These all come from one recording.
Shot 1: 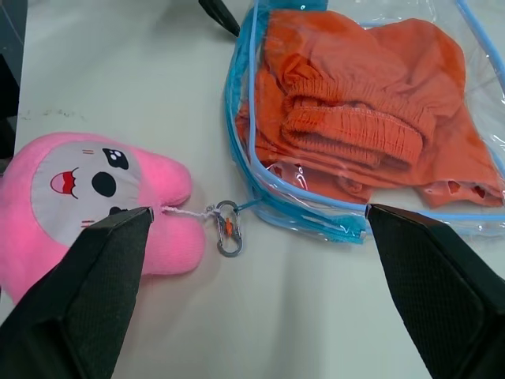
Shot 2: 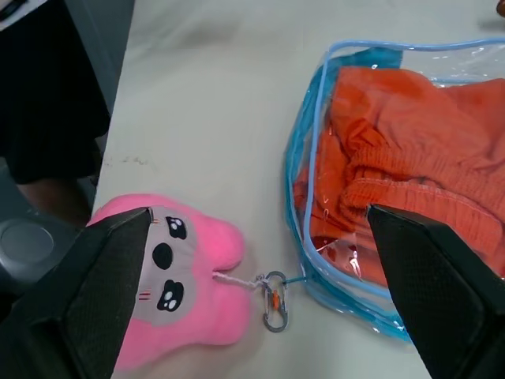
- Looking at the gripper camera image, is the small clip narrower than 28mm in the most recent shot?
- yep
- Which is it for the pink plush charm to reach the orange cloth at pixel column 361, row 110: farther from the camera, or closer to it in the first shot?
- farther
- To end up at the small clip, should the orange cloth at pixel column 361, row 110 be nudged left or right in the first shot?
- left
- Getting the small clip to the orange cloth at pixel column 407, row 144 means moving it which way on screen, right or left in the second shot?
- right
